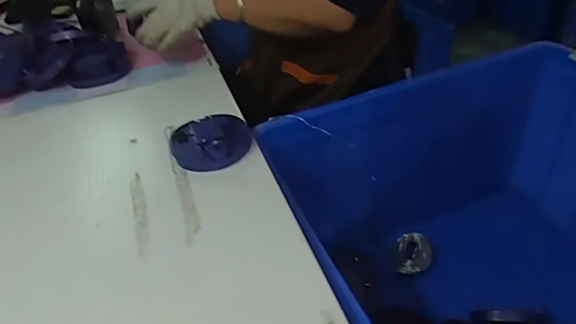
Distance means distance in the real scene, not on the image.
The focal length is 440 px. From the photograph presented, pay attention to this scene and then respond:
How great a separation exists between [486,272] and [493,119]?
1.045 feet

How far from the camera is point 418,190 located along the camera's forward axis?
954mm

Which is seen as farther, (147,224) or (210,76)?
(210,76)

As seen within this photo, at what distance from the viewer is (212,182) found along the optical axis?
0.53 meters

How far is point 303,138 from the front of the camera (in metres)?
0.67

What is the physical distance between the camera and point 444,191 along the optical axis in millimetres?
987

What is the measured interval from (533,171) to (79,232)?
875 millimetres

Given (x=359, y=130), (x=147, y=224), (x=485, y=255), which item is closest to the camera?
(x=147, y=224)

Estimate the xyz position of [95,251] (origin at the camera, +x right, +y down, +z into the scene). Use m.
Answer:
(-0.201, 0.093, 0.461)

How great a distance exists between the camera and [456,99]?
0.83 m

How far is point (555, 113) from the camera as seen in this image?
0.83 meters

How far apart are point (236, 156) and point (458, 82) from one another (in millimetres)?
463

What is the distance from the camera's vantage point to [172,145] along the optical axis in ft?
1.93

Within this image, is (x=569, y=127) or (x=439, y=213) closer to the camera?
(x=569, y=127)

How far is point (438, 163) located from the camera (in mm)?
932

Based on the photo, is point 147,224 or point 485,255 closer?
point 147,224

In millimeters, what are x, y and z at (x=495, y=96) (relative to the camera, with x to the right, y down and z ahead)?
(390, -124, 829)

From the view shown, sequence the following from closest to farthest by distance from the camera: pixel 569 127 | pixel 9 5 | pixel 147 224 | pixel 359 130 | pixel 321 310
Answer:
pixel 321 310, pixel 147 224, pixel 359 130, pixel 569 127, pixel 9 5

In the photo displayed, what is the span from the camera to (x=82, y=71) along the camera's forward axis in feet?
2.62

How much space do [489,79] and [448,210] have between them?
326mm

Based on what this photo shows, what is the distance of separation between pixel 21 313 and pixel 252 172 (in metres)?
0.27

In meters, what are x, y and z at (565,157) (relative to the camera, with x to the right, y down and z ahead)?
(0.554, -0.009, 0.881)

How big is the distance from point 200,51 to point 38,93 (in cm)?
29.2
